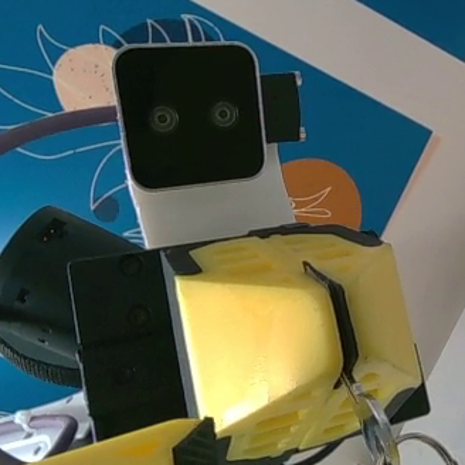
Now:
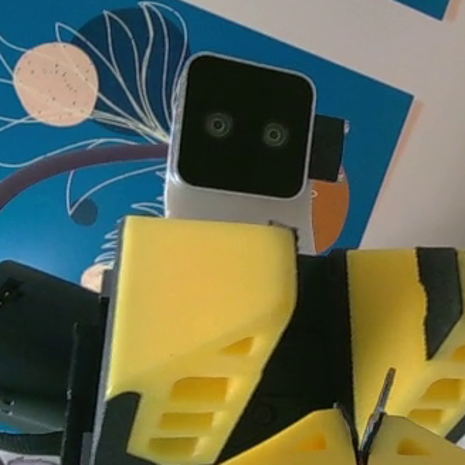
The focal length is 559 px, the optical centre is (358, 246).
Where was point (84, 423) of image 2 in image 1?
moved
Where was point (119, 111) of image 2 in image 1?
hidden
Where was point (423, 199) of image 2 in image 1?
[431, 229]
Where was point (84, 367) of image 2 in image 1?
moved
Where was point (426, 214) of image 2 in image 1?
[432, 244]
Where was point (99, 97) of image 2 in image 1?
hidden
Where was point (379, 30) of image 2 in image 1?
[406, 65]
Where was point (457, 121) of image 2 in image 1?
out of view
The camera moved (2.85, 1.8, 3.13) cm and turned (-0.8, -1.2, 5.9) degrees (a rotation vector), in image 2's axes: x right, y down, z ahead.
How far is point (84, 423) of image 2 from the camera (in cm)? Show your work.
Match in image 1: it moved, so can't triangulate
Estimated depth ≈ 14.8 cm
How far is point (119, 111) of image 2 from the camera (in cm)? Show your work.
Match in image 1: hidden, so can't triangulate
Estimated depth ≈ 71.0 cm
